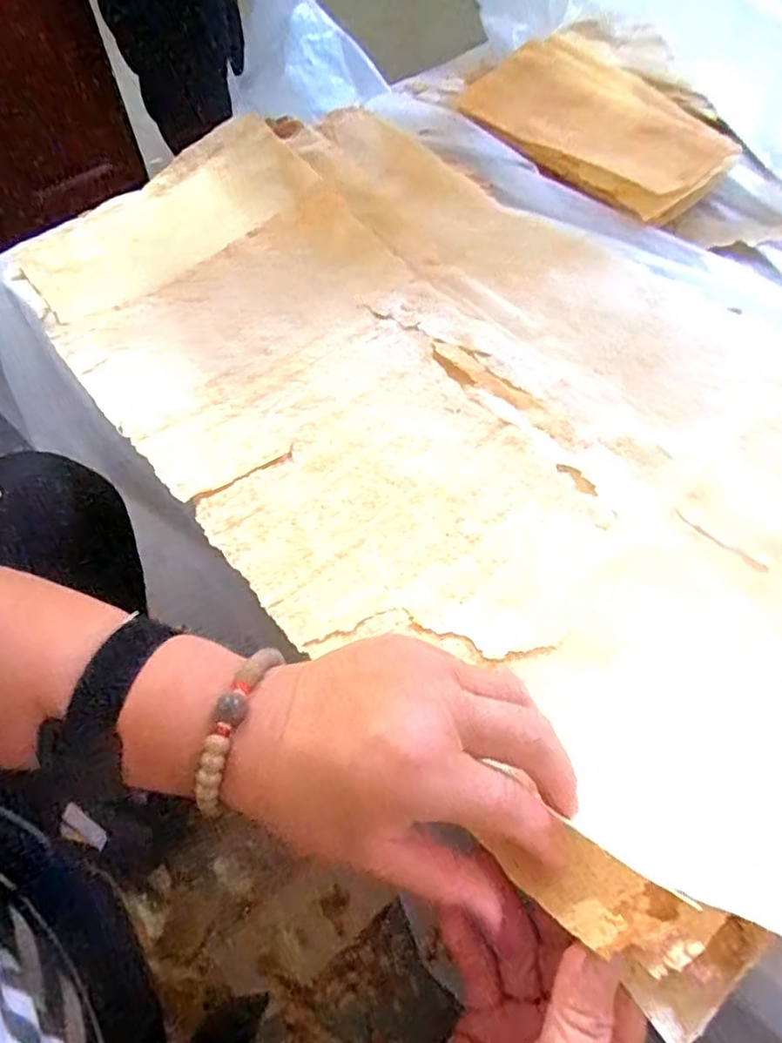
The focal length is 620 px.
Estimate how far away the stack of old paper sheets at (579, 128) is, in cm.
60.9
